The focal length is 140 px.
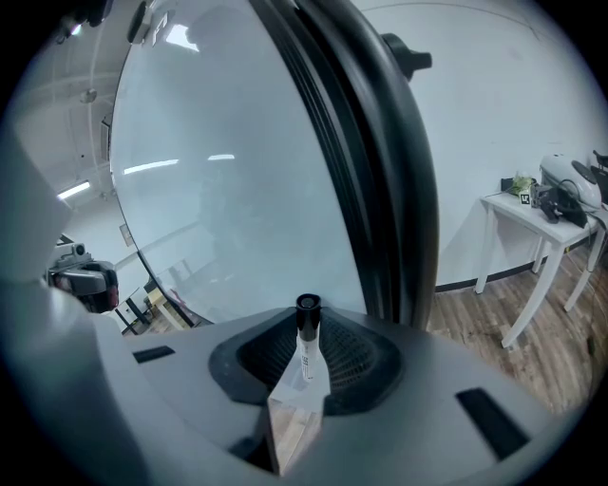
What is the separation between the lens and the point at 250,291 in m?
0.14

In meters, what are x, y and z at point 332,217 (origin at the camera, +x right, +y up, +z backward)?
(0.013, 0.012, -0.075)

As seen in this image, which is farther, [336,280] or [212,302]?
[212,302]

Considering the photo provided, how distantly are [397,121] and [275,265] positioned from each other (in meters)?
0.11

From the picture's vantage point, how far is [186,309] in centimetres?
43.1

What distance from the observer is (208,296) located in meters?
0.21

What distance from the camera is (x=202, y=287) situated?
203 millimetres

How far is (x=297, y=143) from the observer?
0.06 metres

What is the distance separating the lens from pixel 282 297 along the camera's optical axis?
0.406 feet

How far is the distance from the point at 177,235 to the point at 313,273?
0.20m

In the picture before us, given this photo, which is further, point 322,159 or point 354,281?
point 354,281

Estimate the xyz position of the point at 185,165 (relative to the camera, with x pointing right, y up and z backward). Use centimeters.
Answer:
(-10.9, 6.8, -9.8)

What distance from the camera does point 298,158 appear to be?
67 mm

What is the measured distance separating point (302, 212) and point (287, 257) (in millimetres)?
36

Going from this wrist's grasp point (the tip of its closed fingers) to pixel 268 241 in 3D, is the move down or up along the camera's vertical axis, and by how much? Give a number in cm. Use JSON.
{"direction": "up", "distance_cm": 5.2}

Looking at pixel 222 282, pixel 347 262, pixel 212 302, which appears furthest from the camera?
pixel 212 302

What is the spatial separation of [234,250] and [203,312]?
0.33 meters

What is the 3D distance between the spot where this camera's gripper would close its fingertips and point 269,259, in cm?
4.4

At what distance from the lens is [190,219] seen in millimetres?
129

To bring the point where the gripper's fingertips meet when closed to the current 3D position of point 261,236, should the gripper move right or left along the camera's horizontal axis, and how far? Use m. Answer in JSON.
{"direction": "left", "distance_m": 0.025}

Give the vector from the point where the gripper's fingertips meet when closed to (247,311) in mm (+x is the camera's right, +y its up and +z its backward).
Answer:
(-71, -41, -64)

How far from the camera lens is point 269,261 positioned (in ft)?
0.35

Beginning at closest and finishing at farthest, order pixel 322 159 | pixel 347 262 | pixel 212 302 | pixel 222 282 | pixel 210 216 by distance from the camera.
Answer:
pixel 322 159, pixel 347 262, pixel 210 216, pixel 222 282, pixel 212 302

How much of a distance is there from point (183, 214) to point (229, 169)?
0.10m

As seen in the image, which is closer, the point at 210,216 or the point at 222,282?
the point at 210,216

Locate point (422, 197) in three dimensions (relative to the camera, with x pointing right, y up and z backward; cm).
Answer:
(4.6, 1.7, -4.7)

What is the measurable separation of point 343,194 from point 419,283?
0.06m
